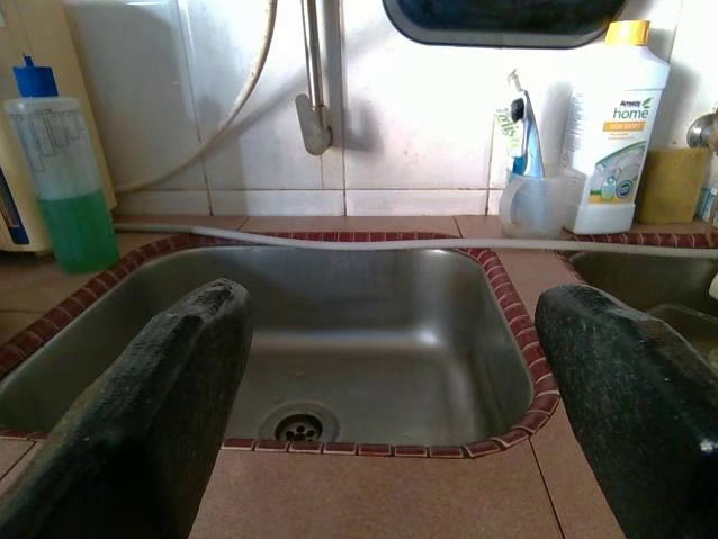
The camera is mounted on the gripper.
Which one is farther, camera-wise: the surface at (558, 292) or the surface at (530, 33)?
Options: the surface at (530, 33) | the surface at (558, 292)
the surface at (530, 33)
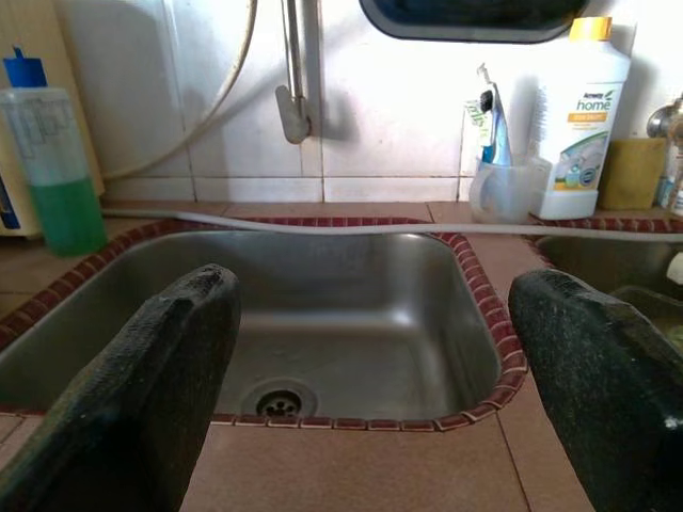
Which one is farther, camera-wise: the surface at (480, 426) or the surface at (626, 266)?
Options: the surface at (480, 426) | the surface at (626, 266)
the surface at (626, 266)
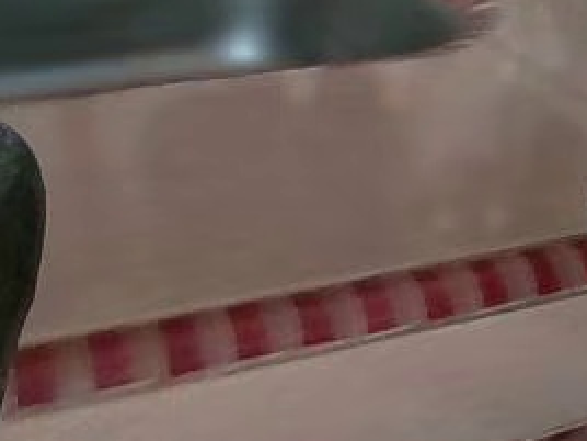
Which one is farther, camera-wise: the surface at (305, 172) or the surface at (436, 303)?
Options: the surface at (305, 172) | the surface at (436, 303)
the surface at (305, 172)
